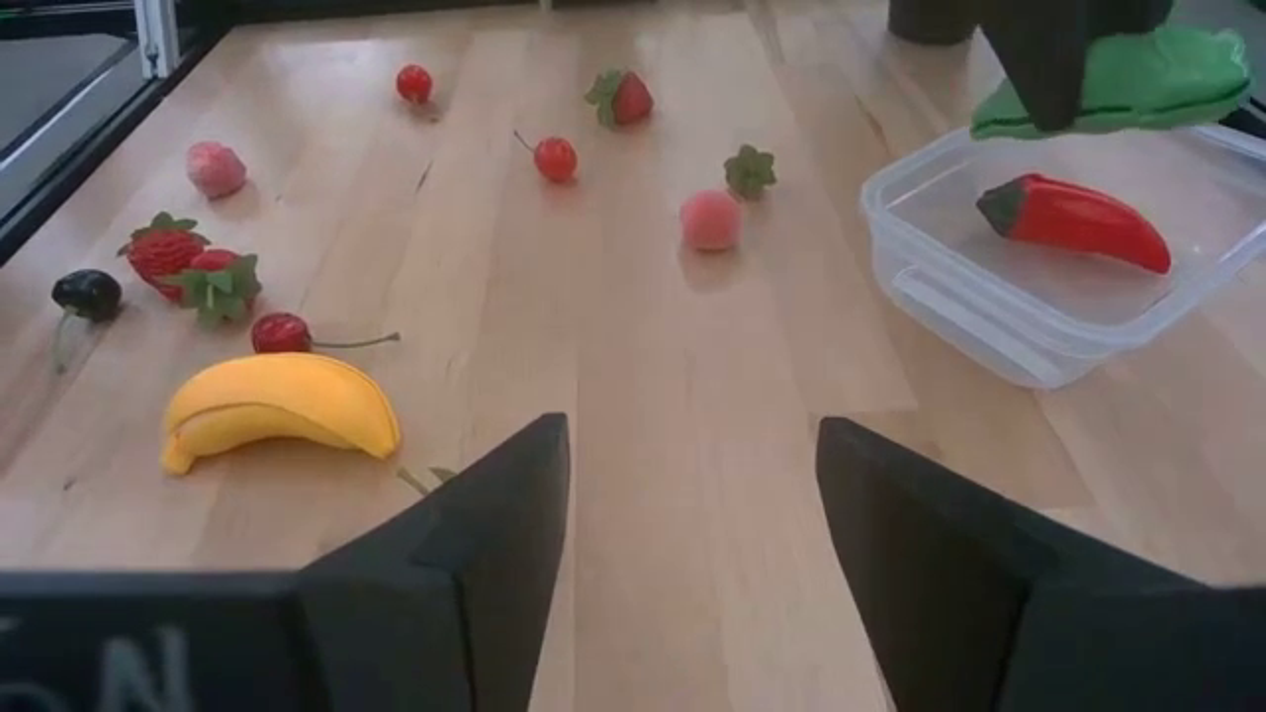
1. I want to know how far the red pepper @ (1073, 218) is from the camera. Answer in a sentence.
The red pepper @ (1073, 218) lies at roughly 30.1 cm from the camera.
2. how wide the red pepper @ (1073, 218) is? Answer in a sentence.
The span of the red pepper @ (1073, 218) from edge to edge is 3.0 cm.
